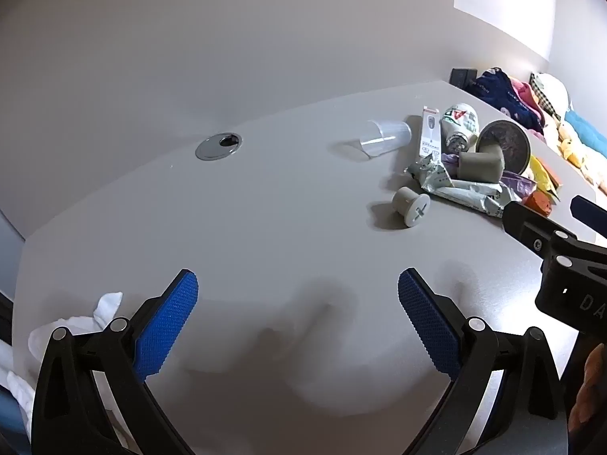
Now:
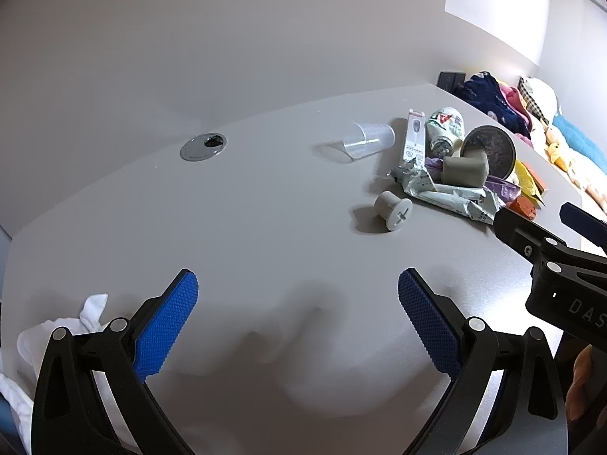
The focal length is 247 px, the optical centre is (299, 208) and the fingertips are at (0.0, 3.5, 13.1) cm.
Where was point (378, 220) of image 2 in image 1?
[396, 216]
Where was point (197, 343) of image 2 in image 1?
[205, 341]
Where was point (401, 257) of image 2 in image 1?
[415, 253]
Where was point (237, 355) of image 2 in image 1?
[247, 352]
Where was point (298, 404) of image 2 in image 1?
[306, 402]
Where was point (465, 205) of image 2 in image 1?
[482, 201]
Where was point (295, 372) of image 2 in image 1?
[305, 370]
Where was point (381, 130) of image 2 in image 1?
[397, 127]
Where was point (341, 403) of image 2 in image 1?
[350, 401]
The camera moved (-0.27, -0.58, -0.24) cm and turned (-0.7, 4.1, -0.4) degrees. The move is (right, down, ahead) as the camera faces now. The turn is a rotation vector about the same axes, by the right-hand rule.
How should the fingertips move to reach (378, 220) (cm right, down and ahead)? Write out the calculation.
Match in image 1: (396, 216)
Lens distortion: small
Without the rotation = (396, 216) rotated by (0.7, -4.1, 0.4) degrees = (376, 213)
Parallax in y = 213 − 220 = -7 px, too small to triangulate
Depth by eye ≈ 22.0 cm
Right of the camera ≈ 7.4 cm
Down from the camera ≈ 1.1 cm
From the fingertips = (right, down, depth) − fingertips = (7.4, 1.1, 22.0) − (0.0, 3.5, 13.1) = (7.4, -2.4, 8.9) cm
Would the fingertips close on that exact spot? no
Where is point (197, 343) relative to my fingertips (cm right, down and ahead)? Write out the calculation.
Match in image 1: (205, 341)
Lens distortion: too large to triangulate
Depth by eye ≈ 14.3 cm
Right of the camera ≈ -7.1 cm
Down from the camera ≈ 9.5 cm
From the fingertips = (right, down, depth) − fingertips = (-7.1, 9.5, 14.3) − (0.0, 3.5, 13.1) = (-7.1, 6.0, 1.2) cm
Would the fingertips close on that exact spot? no
